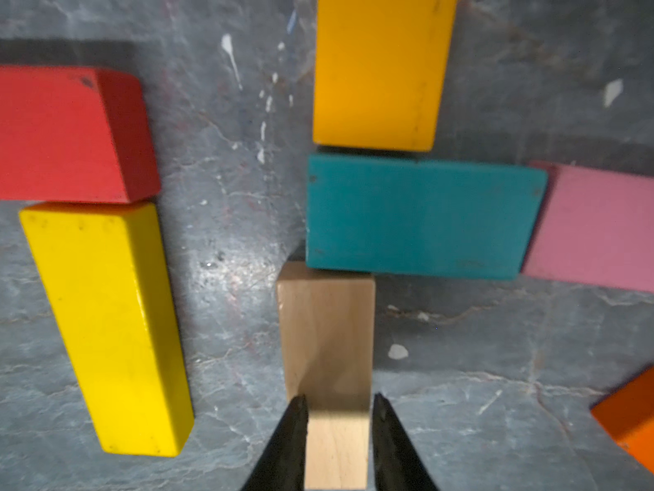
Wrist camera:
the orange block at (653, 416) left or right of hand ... right
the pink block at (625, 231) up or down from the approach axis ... up
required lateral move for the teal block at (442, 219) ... right
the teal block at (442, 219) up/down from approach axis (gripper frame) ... up by 62 mm
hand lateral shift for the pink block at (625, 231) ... right by 74 mm
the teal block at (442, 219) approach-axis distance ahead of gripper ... 7 mm
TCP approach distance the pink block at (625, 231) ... 7 mm
